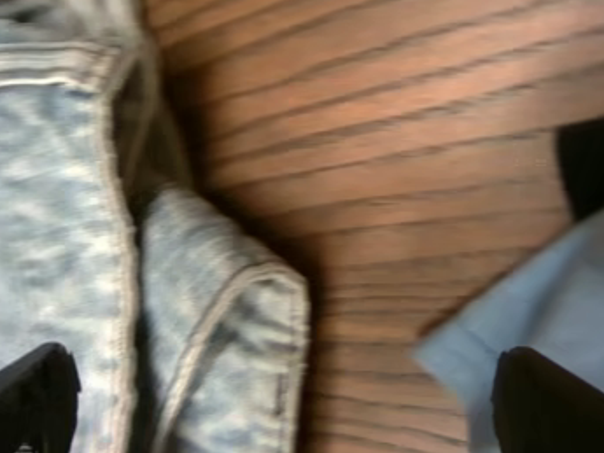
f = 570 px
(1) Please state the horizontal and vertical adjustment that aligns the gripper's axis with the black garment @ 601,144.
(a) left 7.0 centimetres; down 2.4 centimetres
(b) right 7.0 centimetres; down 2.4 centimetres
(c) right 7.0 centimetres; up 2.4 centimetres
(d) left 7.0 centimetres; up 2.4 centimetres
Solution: (c) right 7.0 centimetres; up 2.4 centimetres
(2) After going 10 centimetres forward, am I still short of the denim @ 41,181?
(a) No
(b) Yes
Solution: (a) No
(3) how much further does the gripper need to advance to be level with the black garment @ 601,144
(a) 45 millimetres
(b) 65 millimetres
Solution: (a) 45 millimetres
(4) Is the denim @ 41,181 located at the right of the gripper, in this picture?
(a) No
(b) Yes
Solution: (a) No
